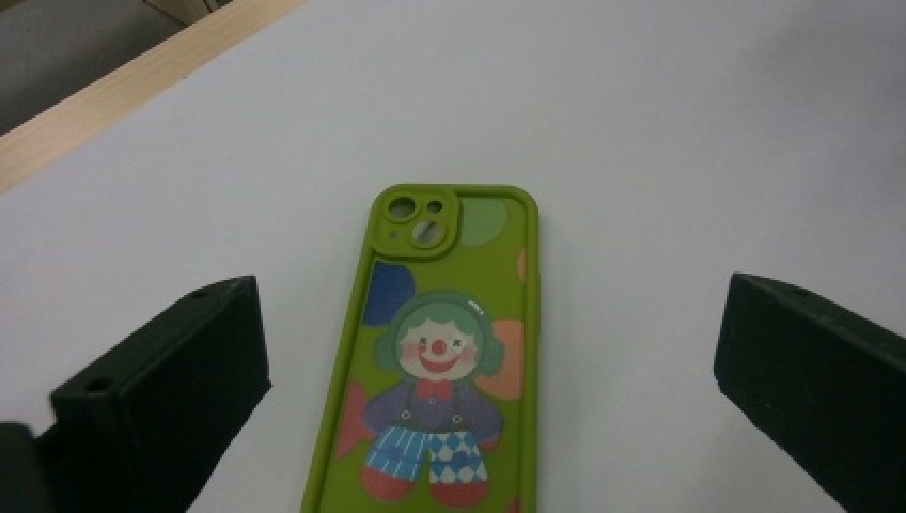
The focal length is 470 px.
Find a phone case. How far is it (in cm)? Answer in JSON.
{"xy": [428, 432], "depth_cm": 16.2}
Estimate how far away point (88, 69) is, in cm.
149.7
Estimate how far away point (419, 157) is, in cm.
25.1
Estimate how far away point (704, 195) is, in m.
0.221
